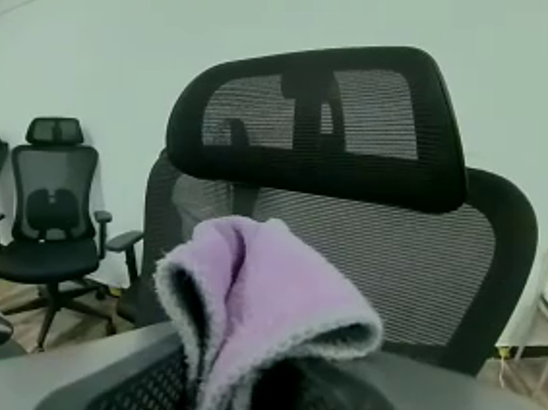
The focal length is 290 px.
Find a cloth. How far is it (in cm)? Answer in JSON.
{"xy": [250, 298], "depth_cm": 8.6}
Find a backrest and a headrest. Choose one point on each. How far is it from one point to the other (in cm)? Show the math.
Backrest: pixel (434, 240), depth ≈ 26.6 cm
Headrest: pixel (335, 122), depth ≈ 32.2 cm
Difference in the image plane ≈ 15.8 cm
Depth difference = 32.2 - 26.6 = 5.6 cm
Total distance = √(difference in the image plane² + depth difference²) = √(15.8² + 5.6²) = 16.8 cm
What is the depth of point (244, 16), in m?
1.396
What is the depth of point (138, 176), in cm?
161.5
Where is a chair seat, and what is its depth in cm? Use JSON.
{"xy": [26, 262], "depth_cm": 120.3}
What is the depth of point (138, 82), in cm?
158.7
